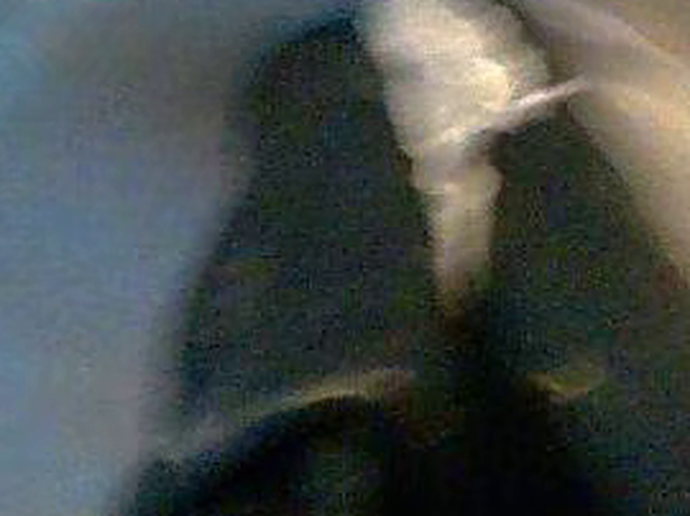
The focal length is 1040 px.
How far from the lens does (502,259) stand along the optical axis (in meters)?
0.063

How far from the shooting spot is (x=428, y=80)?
8.1cm

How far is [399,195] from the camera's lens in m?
0.068

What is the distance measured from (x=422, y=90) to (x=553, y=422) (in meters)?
0.032

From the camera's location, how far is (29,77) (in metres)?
0.086

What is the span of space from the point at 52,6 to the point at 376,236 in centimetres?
3.7

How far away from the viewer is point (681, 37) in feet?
0.322

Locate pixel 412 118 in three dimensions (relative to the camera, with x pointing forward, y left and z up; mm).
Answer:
(78, -5, 11)

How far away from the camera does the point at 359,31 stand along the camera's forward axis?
0.084 metres

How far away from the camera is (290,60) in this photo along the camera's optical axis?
0.084 m

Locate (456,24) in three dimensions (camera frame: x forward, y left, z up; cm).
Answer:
(8.3, -0.9, 1.9)

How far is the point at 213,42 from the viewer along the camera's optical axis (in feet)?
0.280

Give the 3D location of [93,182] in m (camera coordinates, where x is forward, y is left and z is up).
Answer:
(0.097, 0.024, 0.007)

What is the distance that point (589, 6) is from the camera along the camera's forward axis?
0.093 metres
